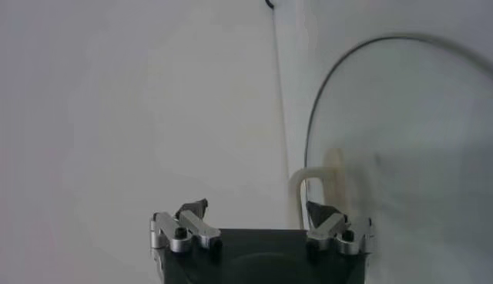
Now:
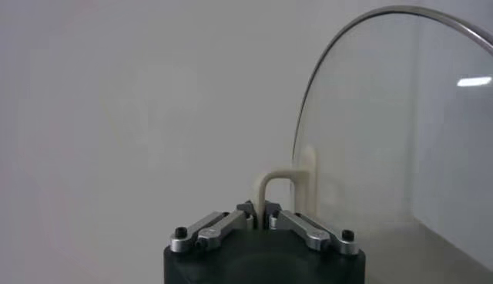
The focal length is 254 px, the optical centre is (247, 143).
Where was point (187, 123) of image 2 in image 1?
[6, 209]
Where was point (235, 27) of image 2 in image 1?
[72, 92]
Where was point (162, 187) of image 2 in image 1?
out of view
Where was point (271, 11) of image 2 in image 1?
[114, 74]
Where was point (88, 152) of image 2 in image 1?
out of view
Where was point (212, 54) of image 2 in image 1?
[44, 123]
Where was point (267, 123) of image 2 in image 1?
[113, 201]
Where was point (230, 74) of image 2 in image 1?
[66, 145]
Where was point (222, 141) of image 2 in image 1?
[54, 229]
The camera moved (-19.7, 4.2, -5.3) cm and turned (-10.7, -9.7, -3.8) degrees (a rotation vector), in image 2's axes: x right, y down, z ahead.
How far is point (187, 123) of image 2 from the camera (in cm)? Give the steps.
In image 1: (6, 209)
Lens distortion: small
Corrected for the turn = (6, 209) rotated by (10.7, 9.7, 3.8) degrees = (79, 143)
Shift in x = 79 − 187 = -108 px
Pixels from centre = 79 − 247 = -168 px
Depth = (focal length × move right − pixels from centre × move ahead) ÷ shift = (254 × (-19.7) − (-168) × (-5.3)) ÷ (-108) = (-5003.8 − 890.4) ÷ (-108) = -5894.2 ÷ (-108) = 54.6 cm
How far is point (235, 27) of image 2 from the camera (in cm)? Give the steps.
In image 1: (72, 92)
Lens distortion: small
Corrected for the turn = (72, 92) rotated by (10.7, 9.7, 3.8) degrees = (126, 38)
Shift in x = 126 − 235 = -109 px
Pixels from centre = 126 − 247 = -121 px
Depth = (focal length × move right − pixels from centre × move ahead) ÷ shift = (254 × (-19.7) − (-121) × (-5.3)) ÷ (-109) = (-5003.8 − 641.3) ÷ (-109) = -5645.1 ÷ (-109) = 51.8 cm
